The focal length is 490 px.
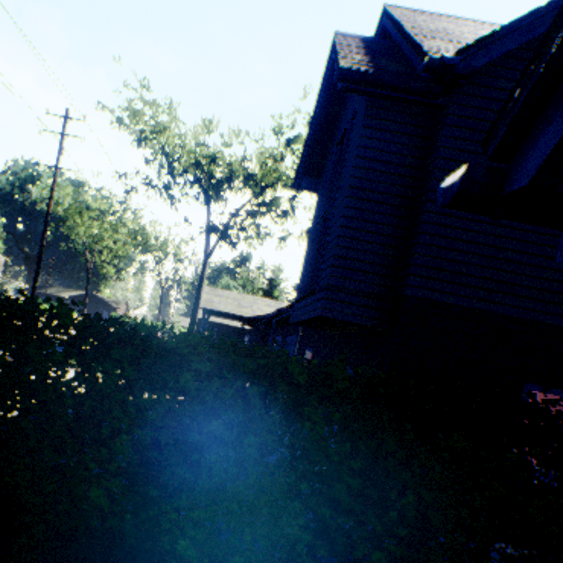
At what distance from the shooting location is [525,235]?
8461 mm

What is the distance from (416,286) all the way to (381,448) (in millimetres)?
4160

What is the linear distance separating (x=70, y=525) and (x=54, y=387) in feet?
5.34

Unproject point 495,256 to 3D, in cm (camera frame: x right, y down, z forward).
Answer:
(320, -27, 837)

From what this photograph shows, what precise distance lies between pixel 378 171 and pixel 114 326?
5479mm

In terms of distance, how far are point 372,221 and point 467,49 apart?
2605 millimetres

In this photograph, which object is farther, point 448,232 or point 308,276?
point 308,276

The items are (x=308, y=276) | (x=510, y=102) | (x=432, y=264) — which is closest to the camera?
(x=510, y=102)

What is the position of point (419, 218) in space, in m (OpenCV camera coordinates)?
(2.09, -0.90, 8.52)

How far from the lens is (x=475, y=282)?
828 centimetres

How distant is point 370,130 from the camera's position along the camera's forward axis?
897cm

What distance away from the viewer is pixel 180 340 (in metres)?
4.70

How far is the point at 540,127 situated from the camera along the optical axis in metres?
2.00

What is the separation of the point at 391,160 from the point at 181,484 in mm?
6618

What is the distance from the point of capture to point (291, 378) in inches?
173

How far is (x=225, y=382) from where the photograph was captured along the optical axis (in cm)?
426

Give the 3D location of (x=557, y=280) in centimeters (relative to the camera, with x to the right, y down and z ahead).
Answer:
(414, 11, 843)

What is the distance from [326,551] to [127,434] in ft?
6.91

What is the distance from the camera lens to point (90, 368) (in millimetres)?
4300

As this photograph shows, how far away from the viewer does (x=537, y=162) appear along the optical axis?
1.95 m

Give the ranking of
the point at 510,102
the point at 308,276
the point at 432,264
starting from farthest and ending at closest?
1. the point at 308,276
2. the point at 432,264
3. the point at 510,102

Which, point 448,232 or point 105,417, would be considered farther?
point 448,232

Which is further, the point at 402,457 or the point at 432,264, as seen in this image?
the point at 432,264
